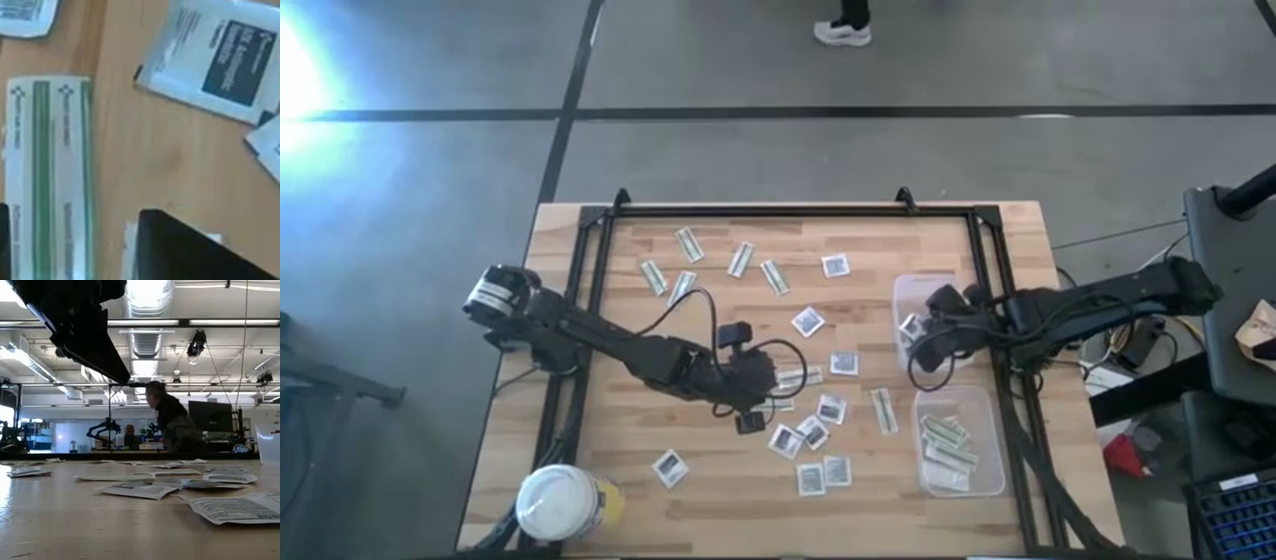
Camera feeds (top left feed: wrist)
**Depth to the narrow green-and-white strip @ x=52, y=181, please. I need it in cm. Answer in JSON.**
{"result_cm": 23.2}

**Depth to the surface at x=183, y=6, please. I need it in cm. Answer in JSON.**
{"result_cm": 26.3}

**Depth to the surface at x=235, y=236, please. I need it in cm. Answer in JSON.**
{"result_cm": 22.6}

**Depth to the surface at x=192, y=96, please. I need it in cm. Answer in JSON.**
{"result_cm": 24.6}

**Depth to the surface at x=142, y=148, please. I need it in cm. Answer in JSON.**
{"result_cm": 23.9}

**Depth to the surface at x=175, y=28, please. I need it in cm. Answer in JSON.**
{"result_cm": 25.8}

